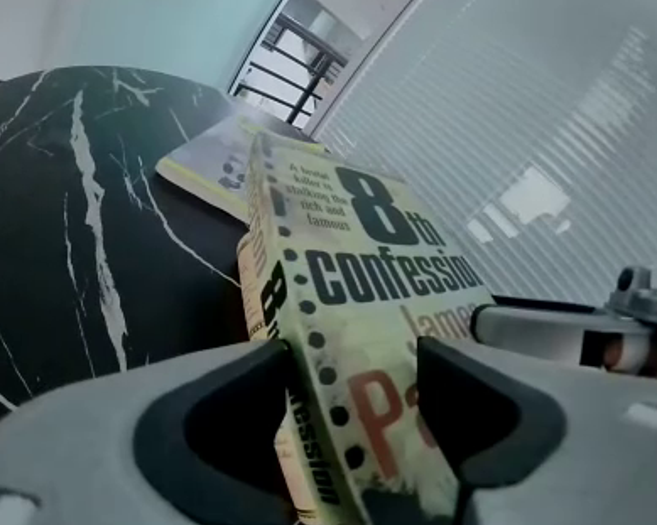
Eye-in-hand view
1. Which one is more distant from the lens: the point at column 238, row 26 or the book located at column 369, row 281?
the point at column 238, row 26
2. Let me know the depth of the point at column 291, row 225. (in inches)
4.6in
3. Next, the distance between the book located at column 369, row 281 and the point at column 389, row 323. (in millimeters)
22mm
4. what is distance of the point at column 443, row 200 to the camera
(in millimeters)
597mm
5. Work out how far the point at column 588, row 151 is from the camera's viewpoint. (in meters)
0.365m
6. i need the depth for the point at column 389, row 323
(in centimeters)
11.5cm
